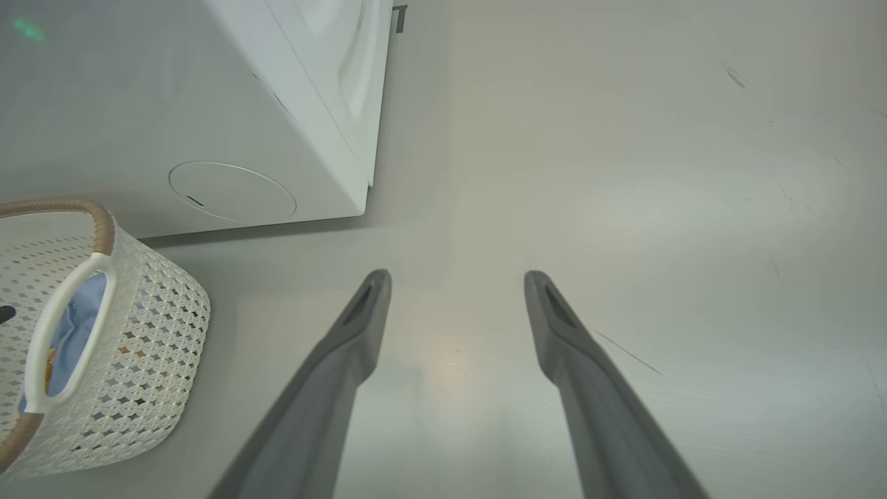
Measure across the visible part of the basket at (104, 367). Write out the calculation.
Actual size ≈ 21.5 cm
Edge pixels: (104, 209), (104, 464)
Size in pixels = 464 - 209 = 255 px
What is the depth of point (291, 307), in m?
0.383
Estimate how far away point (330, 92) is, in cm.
31.3
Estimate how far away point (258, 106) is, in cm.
24.0
